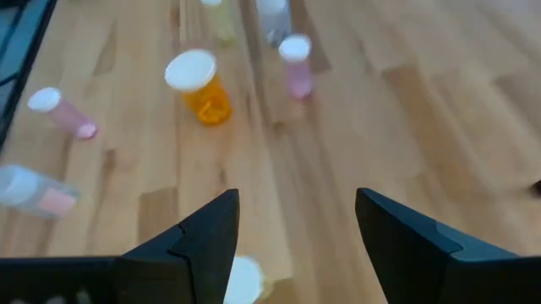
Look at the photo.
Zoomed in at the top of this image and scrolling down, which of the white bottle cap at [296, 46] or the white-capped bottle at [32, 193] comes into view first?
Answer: The white bottle cap
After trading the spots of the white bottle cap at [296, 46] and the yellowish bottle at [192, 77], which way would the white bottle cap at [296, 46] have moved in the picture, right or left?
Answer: Left
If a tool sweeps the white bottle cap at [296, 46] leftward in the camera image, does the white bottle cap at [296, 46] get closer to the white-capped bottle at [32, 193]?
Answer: Yes
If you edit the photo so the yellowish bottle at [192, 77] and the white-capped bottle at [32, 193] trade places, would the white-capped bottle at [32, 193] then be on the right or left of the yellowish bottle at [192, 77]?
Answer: Right
